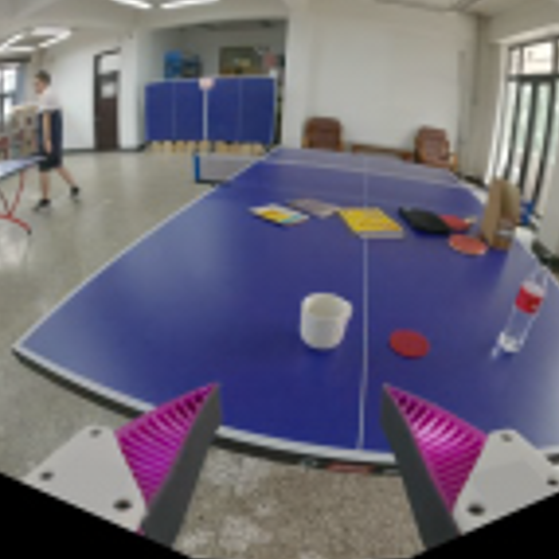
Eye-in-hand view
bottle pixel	(521, 314)
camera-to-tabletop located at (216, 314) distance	30.3 in
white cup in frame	True
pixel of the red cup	Can't see any red cup
